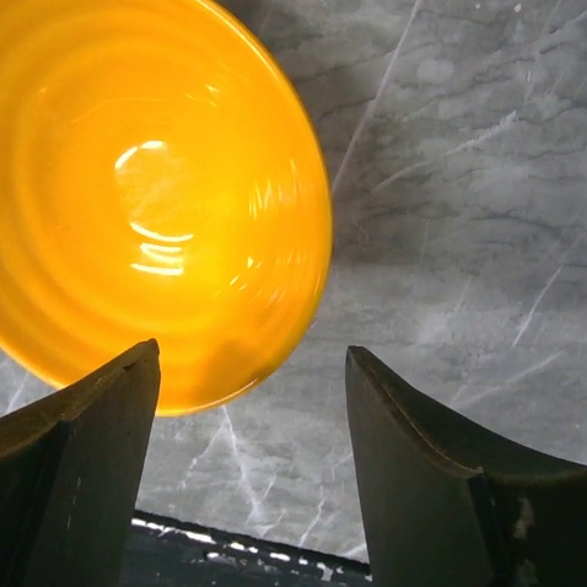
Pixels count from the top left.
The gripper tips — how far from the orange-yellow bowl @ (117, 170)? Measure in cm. About 8.0 centimeters straight-line.
